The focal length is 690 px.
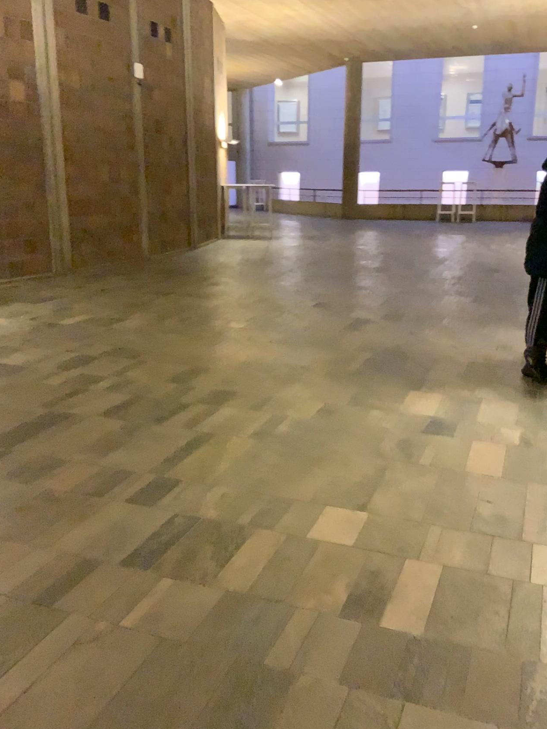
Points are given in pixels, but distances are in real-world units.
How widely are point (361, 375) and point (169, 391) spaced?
1.33 meters

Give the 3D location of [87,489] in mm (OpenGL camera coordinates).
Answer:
(-867, -584, -3259)

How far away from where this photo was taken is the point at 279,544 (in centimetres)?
279

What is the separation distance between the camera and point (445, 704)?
1.95m

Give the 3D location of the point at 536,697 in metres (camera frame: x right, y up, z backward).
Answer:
(0.74, -0.94, -1.97)

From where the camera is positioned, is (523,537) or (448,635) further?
(523,537)

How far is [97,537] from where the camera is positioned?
2.83 m

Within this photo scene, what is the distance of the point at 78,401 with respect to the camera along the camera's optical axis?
14.3 feet

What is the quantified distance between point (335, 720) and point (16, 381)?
347 cm

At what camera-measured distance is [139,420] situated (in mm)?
4091

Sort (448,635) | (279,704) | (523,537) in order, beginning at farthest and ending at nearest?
(523,537), (448,635), (279,704)

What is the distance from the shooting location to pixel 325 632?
225 cm

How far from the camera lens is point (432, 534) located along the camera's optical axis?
2847 millimetres

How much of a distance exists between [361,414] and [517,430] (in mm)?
899

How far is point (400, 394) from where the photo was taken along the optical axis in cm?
448

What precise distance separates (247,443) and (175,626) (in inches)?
61.9

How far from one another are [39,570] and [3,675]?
1.79 ft

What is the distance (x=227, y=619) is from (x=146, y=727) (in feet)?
1.64

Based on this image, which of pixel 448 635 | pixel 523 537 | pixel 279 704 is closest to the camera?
pixel 279 704

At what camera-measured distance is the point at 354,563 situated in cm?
264

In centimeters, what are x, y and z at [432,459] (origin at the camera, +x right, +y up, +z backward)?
(82, -49, -357)
